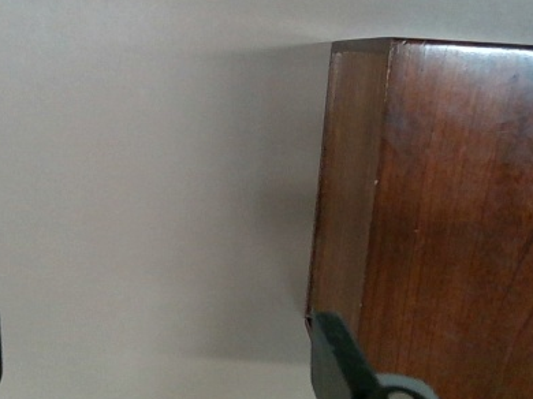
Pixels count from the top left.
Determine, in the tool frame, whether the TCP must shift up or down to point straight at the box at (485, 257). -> down
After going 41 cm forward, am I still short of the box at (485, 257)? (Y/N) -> N
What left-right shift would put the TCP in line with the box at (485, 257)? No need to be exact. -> right 10 in
